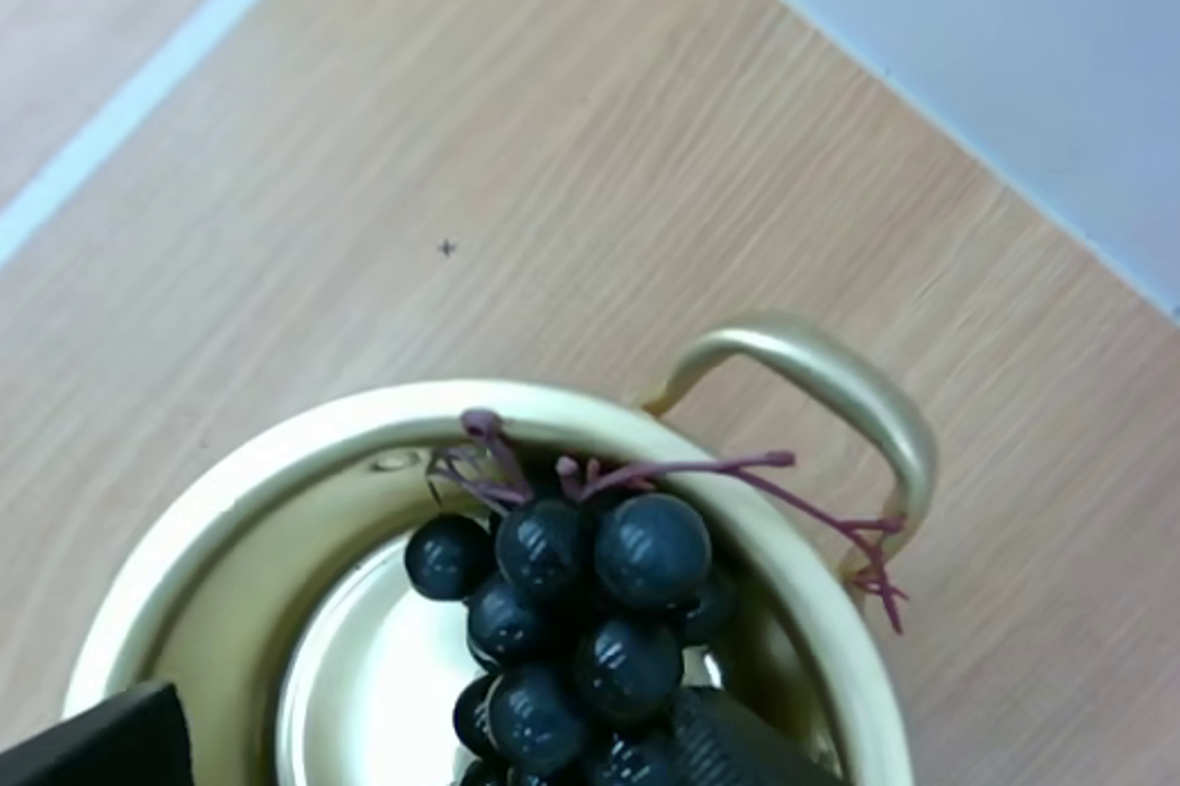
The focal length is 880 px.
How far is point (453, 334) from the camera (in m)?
0.25
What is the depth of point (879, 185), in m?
0.24
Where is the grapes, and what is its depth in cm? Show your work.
Position in the image: (568, 703)
Opposite edges: (502, 673), (564, 767)
Apparent size = √((564 - 502)² + (767 - 673)²) = 113 px
Actual size ≈ 2.0 cm
Distance = focal length · actual size / apparent size = 880 · 2.0 / 113 = 15.6 cm
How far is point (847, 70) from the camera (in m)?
0.24
